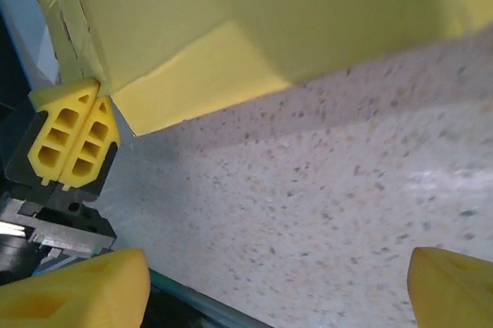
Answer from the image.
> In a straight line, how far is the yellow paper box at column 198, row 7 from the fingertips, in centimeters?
9.5 centimeters away.
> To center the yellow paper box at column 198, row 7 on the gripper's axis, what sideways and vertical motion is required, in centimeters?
Shift 2.9 centimeters left and 5.3 centimeters up.
